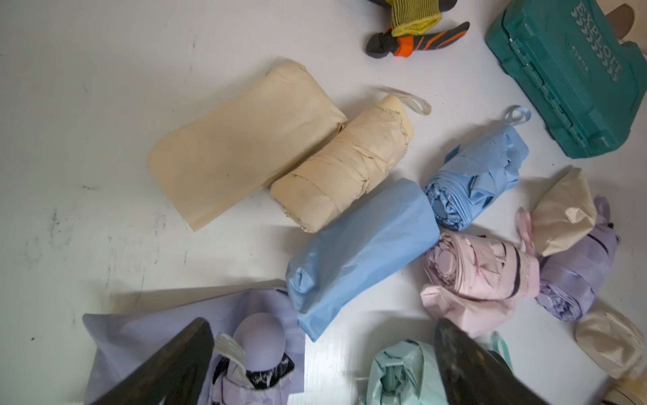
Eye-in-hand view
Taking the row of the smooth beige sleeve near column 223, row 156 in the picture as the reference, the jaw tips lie below it.
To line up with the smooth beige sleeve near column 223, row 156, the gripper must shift left.
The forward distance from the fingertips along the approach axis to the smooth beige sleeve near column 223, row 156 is 15.1 centimeters.
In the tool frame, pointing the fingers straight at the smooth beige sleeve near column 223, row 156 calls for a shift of 9.5 centimeters to the left and 2.6 centimeters up.
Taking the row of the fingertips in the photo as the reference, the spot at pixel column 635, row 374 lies below it.
